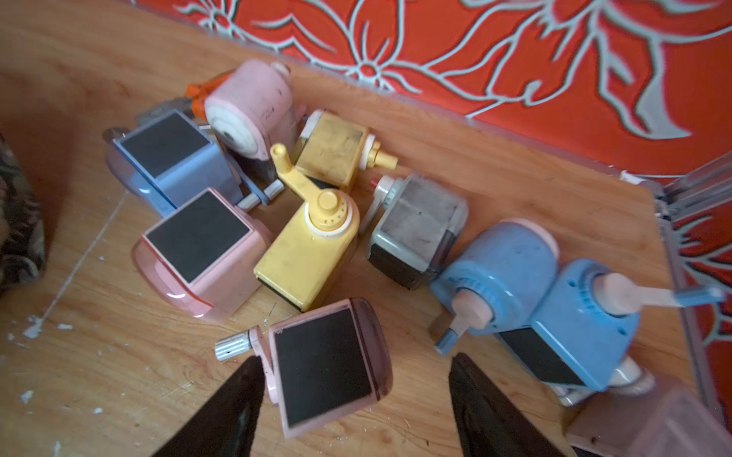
Q1. Are my finger tips less than 33 mm off from the pink sharpener @ column 325, row 363? (yes/no)
A1. No.

